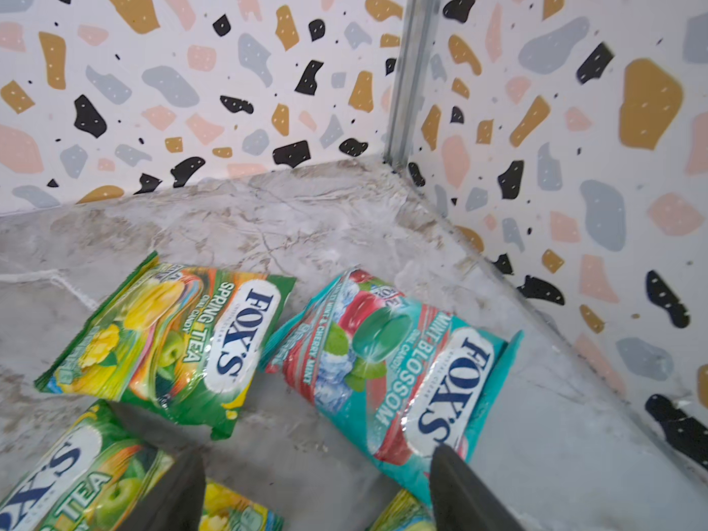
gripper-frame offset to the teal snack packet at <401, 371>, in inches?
right 2.1 inches, down 2.7 inches, forward 4.4 inches

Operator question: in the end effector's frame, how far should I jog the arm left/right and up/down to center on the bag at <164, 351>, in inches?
left 4.3 inches, down 2.6 inches

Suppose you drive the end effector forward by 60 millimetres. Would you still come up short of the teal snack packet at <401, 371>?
yes

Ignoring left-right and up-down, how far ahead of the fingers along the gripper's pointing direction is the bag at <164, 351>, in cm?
approx. 12.6 centimetres

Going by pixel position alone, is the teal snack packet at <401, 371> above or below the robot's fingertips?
above

